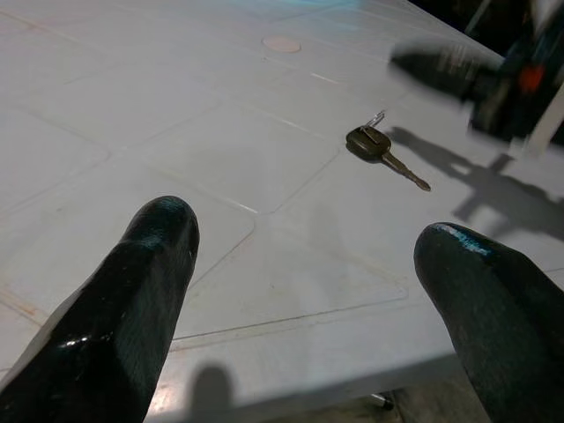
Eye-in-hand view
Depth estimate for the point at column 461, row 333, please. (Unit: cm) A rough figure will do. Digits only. 8
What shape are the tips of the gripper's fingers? Rounded
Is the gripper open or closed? Open
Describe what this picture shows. Two dark gripper fingers are held apart over a white surface where a key with a dark head lies, with a blurry dark object at the upper right.
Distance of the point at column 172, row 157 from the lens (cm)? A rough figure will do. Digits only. 24
